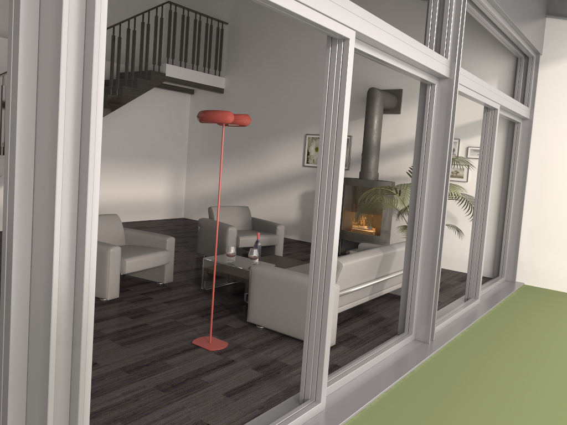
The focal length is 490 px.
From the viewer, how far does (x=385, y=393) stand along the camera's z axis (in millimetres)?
3201

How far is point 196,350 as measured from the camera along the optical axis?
369 centimetres

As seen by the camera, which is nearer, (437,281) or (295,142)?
(437,281)

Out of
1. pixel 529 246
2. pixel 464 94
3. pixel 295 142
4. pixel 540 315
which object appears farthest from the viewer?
pixel 295 142

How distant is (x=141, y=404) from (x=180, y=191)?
8.02 metres

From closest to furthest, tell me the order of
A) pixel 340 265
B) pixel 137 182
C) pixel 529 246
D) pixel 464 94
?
pixel 340 265 < pixel 464 94 < pixel 529 246 < pixel 137 182

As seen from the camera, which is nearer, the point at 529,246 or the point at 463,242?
the point at 529,246

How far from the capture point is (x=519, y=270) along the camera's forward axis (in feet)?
22.0

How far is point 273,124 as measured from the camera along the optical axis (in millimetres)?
9234

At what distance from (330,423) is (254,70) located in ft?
25.3

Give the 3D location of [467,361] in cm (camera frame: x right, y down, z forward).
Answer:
(144, 131, 385)

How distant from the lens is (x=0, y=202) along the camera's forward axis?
7.73 metres

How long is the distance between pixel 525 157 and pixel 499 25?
2136mm

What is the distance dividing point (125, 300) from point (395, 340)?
8.38ft

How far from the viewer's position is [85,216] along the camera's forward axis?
150 centimetres

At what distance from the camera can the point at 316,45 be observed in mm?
8626

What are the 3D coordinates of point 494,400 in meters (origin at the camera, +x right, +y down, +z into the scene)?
(1.38, 1.36, 3.21)

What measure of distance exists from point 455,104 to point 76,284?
340cm

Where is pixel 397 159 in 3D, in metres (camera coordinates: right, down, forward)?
(1.80, -0.53, 7.75)

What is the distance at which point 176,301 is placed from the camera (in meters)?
4.81

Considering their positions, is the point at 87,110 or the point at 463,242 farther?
the point at 463,242

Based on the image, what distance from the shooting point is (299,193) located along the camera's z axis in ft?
29.2

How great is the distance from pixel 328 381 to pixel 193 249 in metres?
4.56
